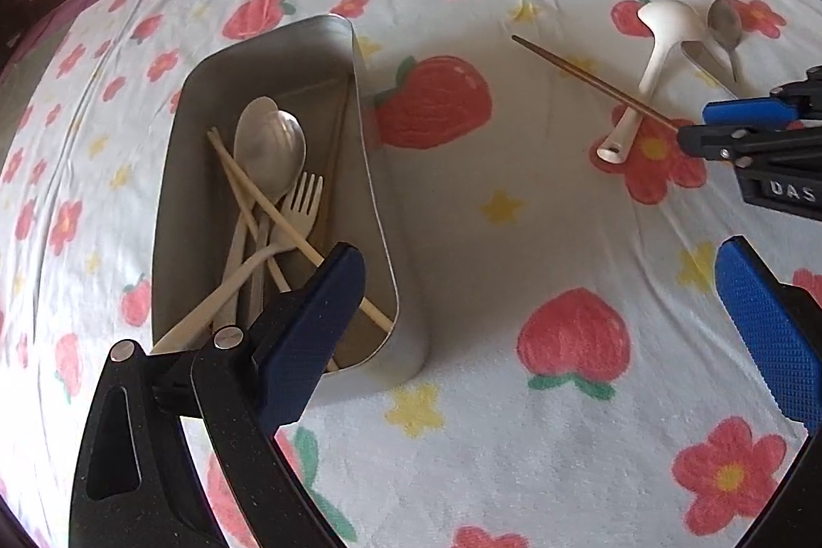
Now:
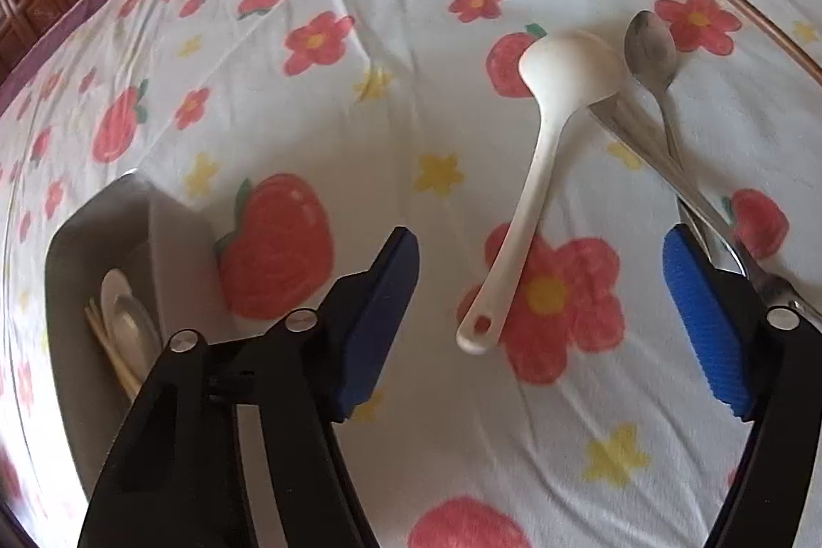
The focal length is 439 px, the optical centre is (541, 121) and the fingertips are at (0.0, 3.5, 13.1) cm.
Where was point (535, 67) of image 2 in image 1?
[652, 13]
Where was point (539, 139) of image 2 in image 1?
[653, 54]
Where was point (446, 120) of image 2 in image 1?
[583, 40]
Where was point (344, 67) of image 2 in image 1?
out of view
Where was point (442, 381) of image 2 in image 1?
[573, 198]
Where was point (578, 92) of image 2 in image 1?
[680, 31]
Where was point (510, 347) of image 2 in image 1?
[627, 177]
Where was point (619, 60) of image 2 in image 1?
[704, 24]
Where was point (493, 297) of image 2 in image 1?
[620, 137]
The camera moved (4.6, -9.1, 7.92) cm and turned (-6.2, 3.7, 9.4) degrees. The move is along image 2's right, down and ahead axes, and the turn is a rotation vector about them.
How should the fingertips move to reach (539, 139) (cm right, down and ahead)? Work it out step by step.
In image 1: (653, 54)
Lens distortion: small
Without the rotation = (653, 54) rotated by (6.2, -3.7, -9.4) degrees = (609, -10)
Parallax in y = -10 - 139 = -149 px
Pixels from centre = -10 - 121 = -131 px
Depth = (focal length · move down - pixels from centre · move ahead) / parallax = (439 · (-9.1) - (-131) · 7.92) / (-149) = (-3994.9 - (-1037.52)) / (-149) = -2957.38 / (-149) = 19.8 cm
Right of the camera = (x - centre x) · depth / focal length = (539 - 541) · 19.8 / 439 = -0.1 cm
Down from the camera = (y - centre y) · depth / focal length = (139 - 121) · 19.8 / 439 = 0.8 cm
From the fingertips = (right, down, depth) - fingertips = (-0.1, 0.8, 19.8) - (0.0, 3.5, 13.1) = (-0.1, -2.7, 6.7) cm
Between the fingers? no
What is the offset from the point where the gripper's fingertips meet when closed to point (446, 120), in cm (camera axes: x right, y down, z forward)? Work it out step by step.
In image 1: (583, 40)
Lens distortion: small
Without the rotation = (583, 40) rotated by (6.2, -3.7, -9.4) degrees = (537, -13)
Parallax in y = -13 - 120 = -133 px
Pixels from centre = -13 - 121 = -134 px
Depth = (focal length · move down - pixels from centre · move ahead) / parallax = (439 · (-9.1) - (-134) · 7.92) / (-133) = (-3994.9 - (-1061.28)) / (-133) = -2933.62 / (-133) = 22.1 cm
Right of the camera = (x - centre x) · depth / focal length = (446 - 541) · 22.1 / 439 = -4.8 cm
Down from the camera = (y - centre y) · depth / focal length = (120 - 121) · 22.1 / 439 = -0.1 cm
From the fingertips = (right, down, depth) - fingertips = (-4.8, -0.1, 22.1) - (0.0, 3.5, 13.1) = (-4.8, -3.6, 9.0) cm
Between the fingers? no
